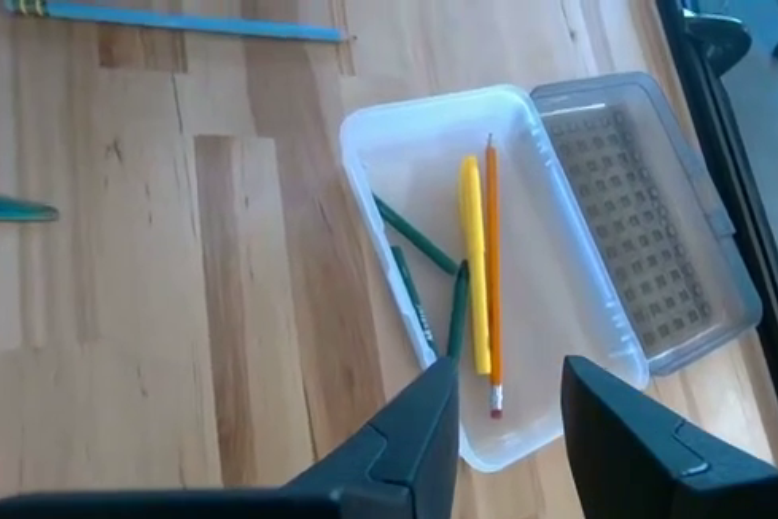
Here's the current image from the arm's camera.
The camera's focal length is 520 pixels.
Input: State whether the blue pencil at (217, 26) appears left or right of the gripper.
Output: left
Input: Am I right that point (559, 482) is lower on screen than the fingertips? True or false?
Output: true
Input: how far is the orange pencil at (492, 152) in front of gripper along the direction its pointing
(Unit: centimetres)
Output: 26.9
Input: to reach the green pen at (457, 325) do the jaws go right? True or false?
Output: false
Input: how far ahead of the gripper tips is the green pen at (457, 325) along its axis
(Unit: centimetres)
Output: 19.2
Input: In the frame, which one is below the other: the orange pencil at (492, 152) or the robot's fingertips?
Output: the robot's fingertips
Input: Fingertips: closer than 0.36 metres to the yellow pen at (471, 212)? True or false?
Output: true
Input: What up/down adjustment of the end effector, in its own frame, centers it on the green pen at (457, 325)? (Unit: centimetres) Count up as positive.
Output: -7.6
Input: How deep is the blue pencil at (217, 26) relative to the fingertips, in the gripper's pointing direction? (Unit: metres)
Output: 0.251
